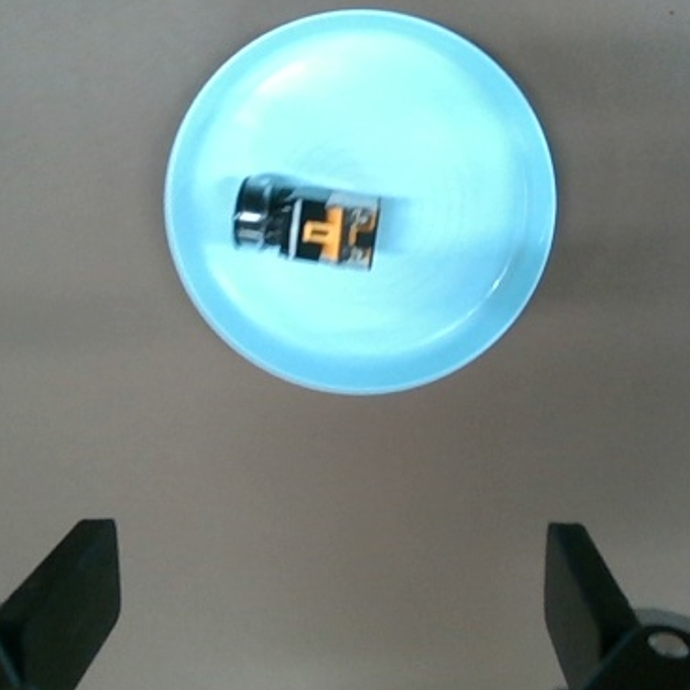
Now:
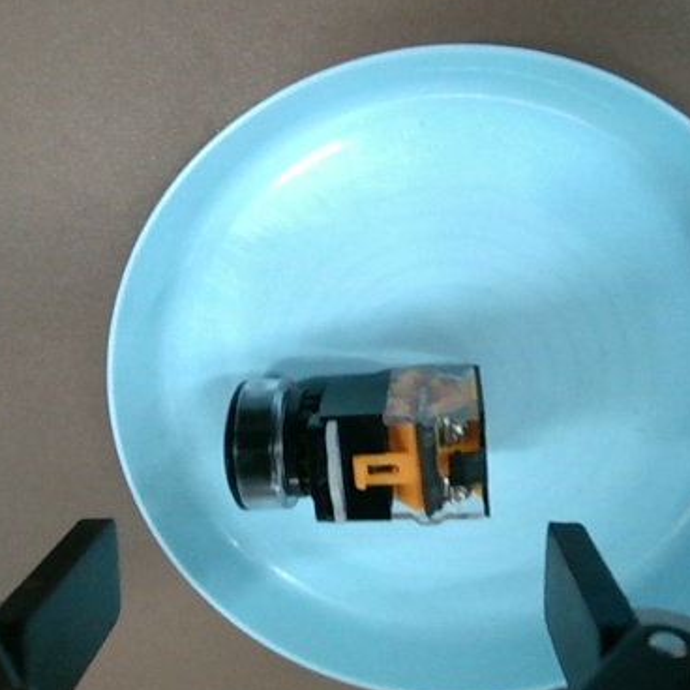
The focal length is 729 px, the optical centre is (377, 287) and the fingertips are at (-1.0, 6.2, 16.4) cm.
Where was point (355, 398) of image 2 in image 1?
[312, 194]
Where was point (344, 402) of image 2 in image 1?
[305, 194]
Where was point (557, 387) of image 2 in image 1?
[422, 219]
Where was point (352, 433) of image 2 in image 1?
[308, 209]
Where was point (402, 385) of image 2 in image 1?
[338, 195]
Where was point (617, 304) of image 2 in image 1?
[463, 177]
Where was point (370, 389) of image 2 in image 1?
[321, 191]
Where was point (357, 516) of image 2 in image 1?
[300, 255]
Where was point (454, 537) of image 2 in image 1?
[349, 278]
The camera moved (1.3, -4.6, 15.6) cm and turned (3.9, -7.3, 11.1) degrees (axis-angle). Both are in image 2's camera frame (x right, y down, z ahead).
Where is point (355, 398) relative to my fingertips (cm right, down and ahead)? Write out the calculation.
Same point in image 1: (312, 194)
Lens distortion: small
Without the rotation = (312, 194) rotated by (-3.9, 7.3, -11.1) degrees = (393, 249)
Parallax in y = 249 - 398 = -149 px
Pixels from centre = 249 - 287 = -38 px
Depth = (focal length * move down - pixels from centre * move ahead) / parallax = (729 * (-4.6) - (-38) * 15.6) / (-149) = (-3353.4 - (-592.8)) / (-149) = -2760.6 / (-149) = 18.5 cm
Right of the camera = (x - centre x) * depth / focal length = (355 - 377) * 18.5 / 729 = -0.6 cm
Down from the camera = (y - centre y) * depth / focal length = (398 - 287) * 18.5 / 729 = 2.8 cm
Offset = (right, down, depth) - fingertips = (-0.6, 2.8, 18.5) - (-1.0, 6.2, 16.4) = (0.4, -3.4, 2.1) cm
Is that point where the fingertips would close? no
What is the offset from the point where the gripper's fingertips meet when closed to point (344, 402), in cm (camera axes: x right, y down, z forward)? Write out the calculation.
Same point in image 1: (305, 194)
Lens distortion: small
Without the rotation = (305, 194) rotated by (-3.9, 7.3, -11.1) degrees = (386, 251)
Parallax in y = 251 - 402 = -151 px
Pixels from centre = 251 - 287 = -36 px
Depth = (focal length * move down - pixels from centre * move ahead) / parallax = (729 * (-4.6) - (-36) * 15.6) / (-151) = (-3353.4 - (-561.6)) / (-151) = -2791.8 / (-151) = 18.5 cm
Right of the camera = (x - centre x) * depth / focal length = (344 - 377) * 18.5 / 729 = -0.8 cm
Down from the camera = (y - centre y) * depth / focal length = (402 - 287) * 18.5 / 729 = 2.9 cm
Offset = (right, down, depth) - fingertips = (-0.8, 2.9, 18.5) - (-1.0, 6.2, 16.4) = (0.2, -3.3, 2.1) cm
Is that point where the fingertips would close? no
